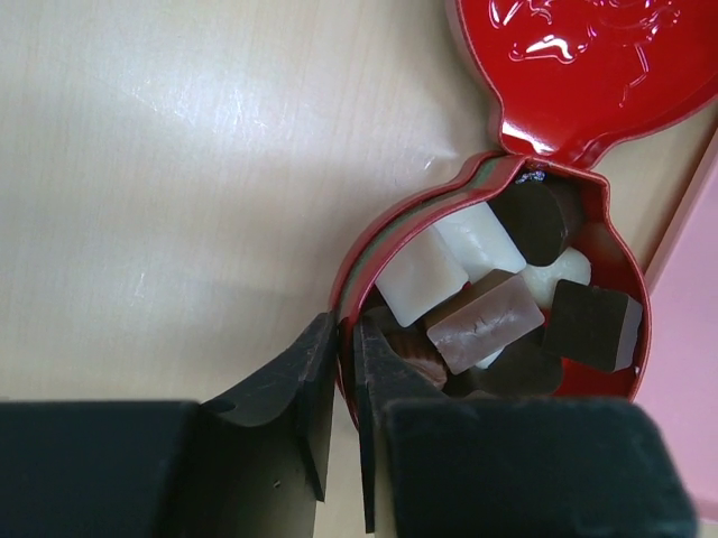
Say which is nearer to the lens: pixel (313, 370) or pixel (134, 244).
pixel (313, 370)
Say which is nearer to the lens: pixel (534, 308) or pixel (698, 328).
pixel (534, 308)
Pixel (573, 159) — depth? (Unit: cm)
about 15.2 cm
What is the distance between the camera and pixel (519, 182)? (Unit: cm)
about 14.0 cm
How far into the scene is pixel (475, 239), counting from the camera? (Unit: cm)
about 13.9 cm
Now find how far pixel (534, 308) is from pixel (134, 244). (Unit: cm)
about 13.4 cm
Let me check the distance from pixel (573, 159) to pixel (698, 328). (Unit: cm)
about 10.8 cm
